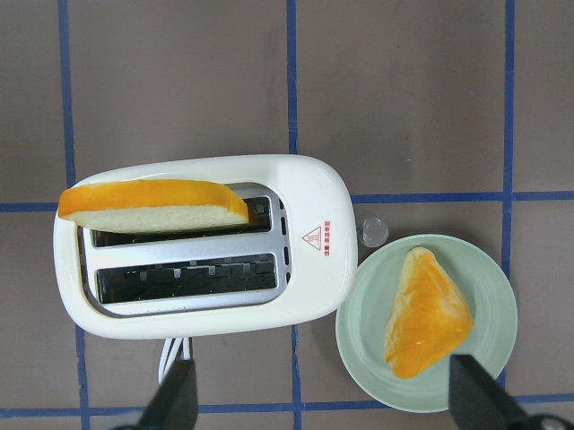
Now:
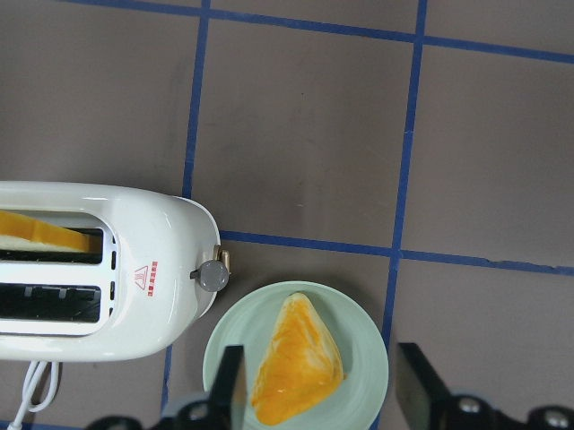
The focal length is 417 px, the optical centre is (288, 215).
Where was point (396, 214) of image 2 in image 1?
[505, 157]
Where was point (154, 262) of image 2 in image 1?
[327, 222]
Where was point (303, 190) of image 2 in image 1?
[409, 144]
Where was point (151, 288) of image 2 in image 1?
[326, 247]
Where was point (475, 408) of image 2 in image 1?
on the gripper
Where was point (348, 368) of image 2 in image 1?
[473, 315]
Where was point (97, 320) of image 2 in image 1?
[274, 286]
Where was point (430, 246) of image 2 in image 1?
[541, 185]
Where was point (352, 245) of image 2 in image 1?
[464, 194]
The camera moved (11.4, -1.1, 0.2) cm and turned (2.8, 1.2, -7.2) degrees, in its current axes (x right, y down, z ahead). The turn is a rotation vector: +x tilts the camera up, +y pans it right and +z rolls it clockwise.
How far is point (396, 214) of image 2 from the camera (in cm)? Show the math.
Match in image 1: (505, 157)
Lens distortion: small
With the camera's turn undone = (505, 157) rotated by (-2.8, -1.2, 7.2) degrees = (497, 205)
Parallax in x = 497 - 396 = 101 px
Pixels from centre = 497 - 288 = 209 px
Depth = (focal length * move right - pixels from centre * move ahead) / parallax = (417 * 11.4 - 209 * 0.2) / 101 = (4753.8 - 41.8) / 101 = 4712 / 101 = 46.7 cm
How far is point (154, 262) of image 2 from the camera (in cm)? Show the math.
Match in image 1: (327, 222)
Lens distortion: small
With the camera's turn undone = (327, 222) rotated by (-2.8, -1.2, 7.2) degrees = (316, 247)
Parallax in x = 316 - 154 = 162 px
Pixels from centre = 316 - 288 = 28 px
Depth = (focal length * move right - pixels from centre * move ahead) / parallax = (417 * 11.4 - 28 * 0.2) / 162 = (4753.8 - 5.6) / 162 = 4748.2 / 162 = 29.3 cm
